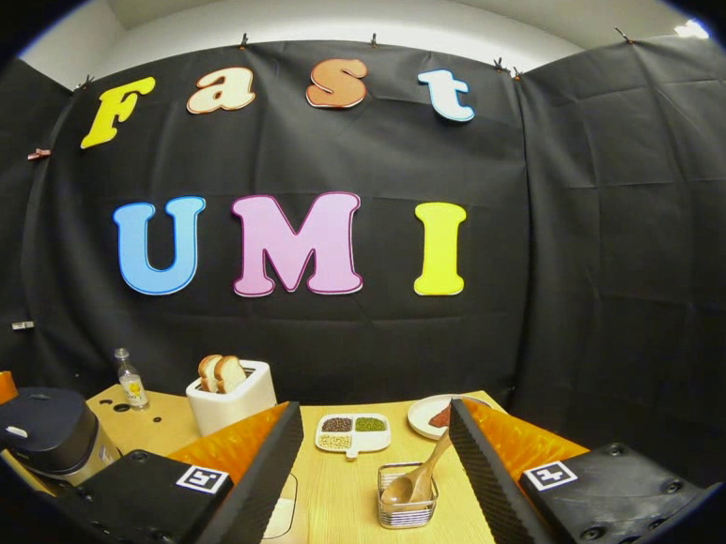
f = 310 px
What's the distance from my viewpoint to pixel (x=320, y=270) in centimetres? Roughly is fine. 83 cm.
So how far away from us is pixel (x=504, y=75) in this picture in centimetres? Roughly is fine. 112 cm.
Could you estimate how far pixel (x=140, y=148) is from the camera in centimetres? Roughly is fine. 70 cm.
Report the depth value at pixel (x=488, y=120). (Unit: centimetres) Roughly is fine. 104 cm.
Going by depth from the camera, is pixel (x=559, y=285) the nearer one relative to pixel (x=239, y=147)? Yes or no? No.
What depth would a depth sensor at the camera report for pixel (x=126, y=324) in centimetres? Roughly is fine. 70 cm.
